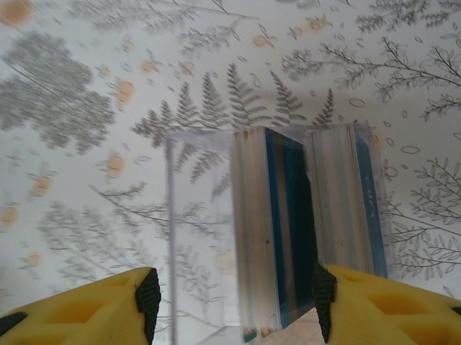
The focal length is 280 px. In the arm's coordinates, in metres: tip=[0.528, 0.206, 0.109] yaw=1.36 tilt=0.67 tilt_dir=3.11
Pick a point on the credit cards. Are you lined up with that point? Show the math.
Credit cards: at (274, 230)
Where the gripper would land, going straight down: (243, 270)
Gap right in the image ≈ 0.014 m
Gap up in the image ≈ 0.016 m
Image right, in the arm's axes = (cos(yaw), sin(yaw)) = (cos(1.36), sin(1.36)) = (0.209, 0.978)
Image up, in the arm's axes = (-sin(yaw), cos(yaw)) = (-0.978, 0.209)
Move = gap right × image right + gap up × image up = 0.014 × (0.209, 0.978) + 0.016 × (-0.978, 0.209) = (-0.013, 0.017) m
New position = tip + move = (0.528, 0.206) + (-0.013, 0.017) = (0.515, 0.223) m
Length of the move = √((-0.013)² + 0.017²) = 0.021 m
Lined up (within 0.02 m)? 0.021 ≥ 0.02, so no
